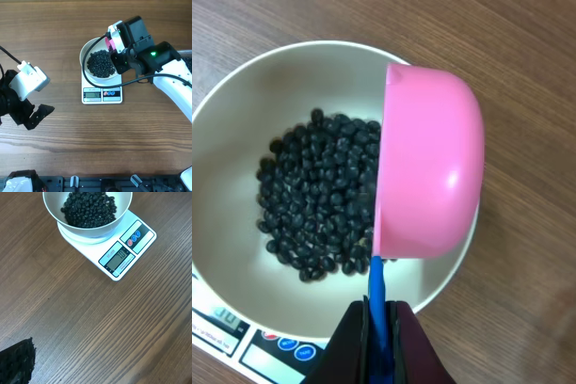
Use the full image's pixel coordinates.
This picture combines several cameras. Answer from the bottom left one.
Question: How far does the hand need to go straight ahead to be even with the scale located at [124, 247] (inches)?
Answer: 12.5 in.

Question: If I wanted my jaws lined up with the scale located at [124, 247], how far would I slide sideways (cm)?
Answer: 1.1 cm to the right.

